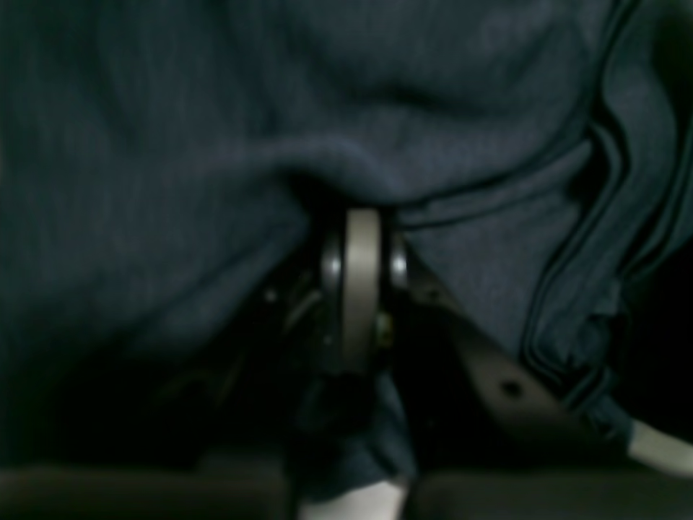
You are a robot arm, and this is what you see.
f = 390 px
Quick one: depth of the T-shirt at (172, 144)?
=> Roughly 94 mm.
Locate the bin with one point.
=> This photo doesn't show any bin.
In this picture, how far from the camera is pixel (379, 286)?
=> Close to 98 mm.
